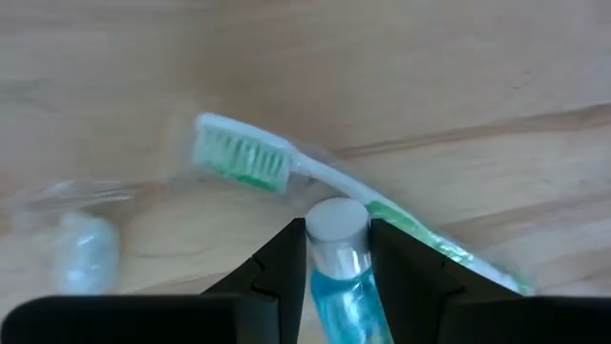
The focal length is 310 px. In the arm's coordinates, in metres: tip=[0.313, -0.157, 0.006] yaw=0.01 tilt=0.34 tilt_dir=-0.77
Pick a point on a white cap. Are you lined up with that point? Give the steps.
White cap: pixel (337, 221)
Going straight down, the gripper lands at: (336, 228)
Offset right in the image ≈ -0.001 m
Offset up in the image ≈ 0.007 m
Image right, in the arm's axes = (cos(yaw), sin(yaw)) = (cos(0.01), sin(0.01)) = (1.000, 0.010)
Image up, in the arm's axes = (-sin(yaw), cos(yaw)) = (-0.010, 1.000)
Move = offset right × image right + offset up × image up = -0.001 × (1.000, 0.010) + 0.007 × (-0.010, 1.000) = (-0.001, 0.007) m
Goal = tip + move = (0.313, -0.157) + (-0.001, 0.007) = (0.312, -0.150) m
Length of the move = √((-0.001)² + 0.007²) = 0.007 m
Lined up (within 0.02 m)? 0.007 < 0.02, so yes
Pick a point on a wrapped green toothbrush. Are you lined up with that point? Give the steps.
Wrapped green toothbrush: pixel (287, 165)
Going straight down, the gripper lands at: (336, 228)
Offset right in the image ≈ -0.015 m
Offset up in the image ≈ 0.023 m
Image right, in the arm's axes = (cos(yaw), sin(yaw)) = (cos(0.01), sin(0.01)) = (1.000, 0.010)
Image up, in the arm's axes = (-sin(yaw), cos(yaw)) = (-0.010, 1.000)
Move = offset right × image right + offset up × image up = -0.015 × (1.000, 0.010) + 0.023 × (-0.010, 1.000) = (-0.015, 0.023) m
Goal = tip + move = (0.313, -0.157) + (-0.015, 0.023) = (0.298, -0.134) m
Length of the move = √((-0.015)² + 0.023²) = 0.027 m
Lined up (within 0.02 m)? 0.027 ≥ 0.02, so no
